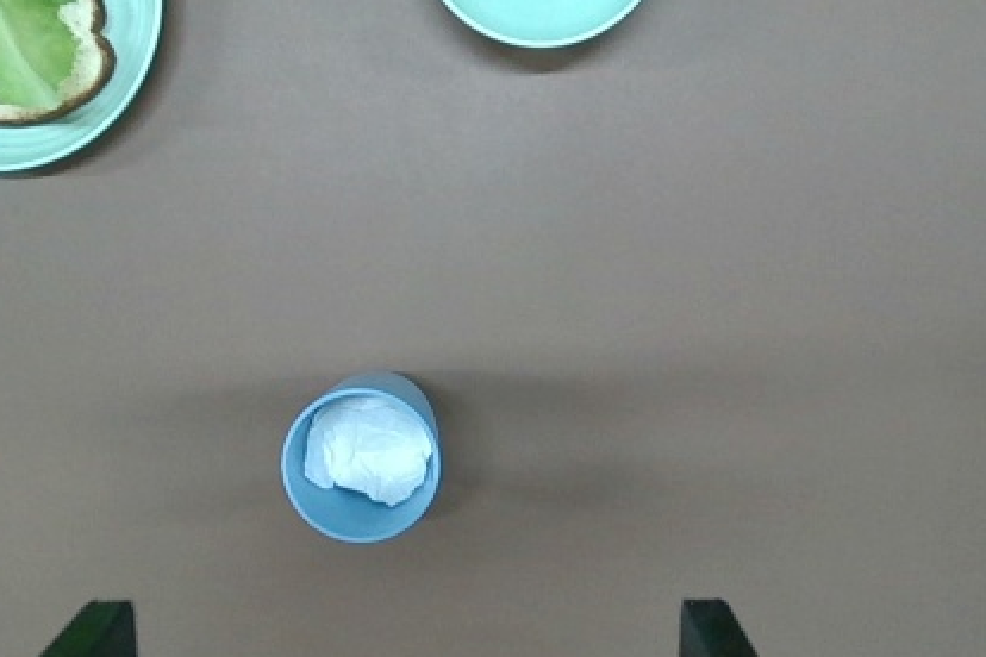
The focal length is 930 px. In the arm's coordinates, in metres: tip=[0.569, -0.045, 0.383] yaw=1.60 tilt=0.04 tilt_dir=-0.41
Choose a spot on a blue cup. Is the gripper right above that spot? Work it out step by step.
Blue cup: pixel (344, 512)
Spot straight below the gripper: (462, 297)
Gap right in the picture ≈ -0.063 m
Gap up in the picture ≈ -0.102 m
Picture right, in the arm's axes = (cos(yaw), sin(yaw)) = (cos(1.60), sin(1.60)) = (-0.029, 1.000)
Picture up, in the arm's axes = (-sin(yaw), cos(yaw)) = (-1.000, -0.029)
Move = gap right × picture right + gap up × picture up = -0.063 × (-0.029, 1.000) + (-0.102) × (-1.000, -0.029) = (0.104, -0.060) m
New position = tip + move = (0.569, -0.045) + (0.104, -0.060) = (0.673, -0.105) m
Distance to move = √(0.104² + (-0.060)²) = 0.120 m
Lined up (within 0.02 m)? 0.120 ≥ 0.02, so no
